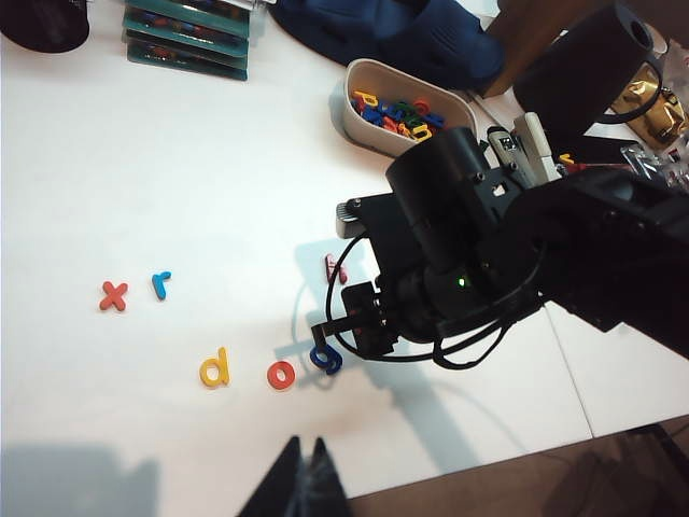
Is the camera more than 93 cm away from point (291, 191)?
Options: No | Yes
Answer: No
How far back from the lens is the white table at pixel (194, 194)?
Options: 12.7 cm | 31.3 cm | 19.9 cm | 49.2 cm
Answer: 49.2 cm
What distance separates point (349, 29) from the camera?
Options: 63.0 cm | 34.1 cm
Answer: 63.0 cm
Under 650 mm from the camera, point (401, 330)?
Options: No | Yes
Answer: Yes
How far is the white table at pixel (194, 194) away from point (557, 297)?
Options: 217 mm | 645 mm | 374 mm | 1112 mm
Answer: 374 mm
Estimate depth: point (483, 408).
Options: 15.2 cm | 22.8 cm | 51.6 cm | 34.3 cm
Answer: 51.6 cm
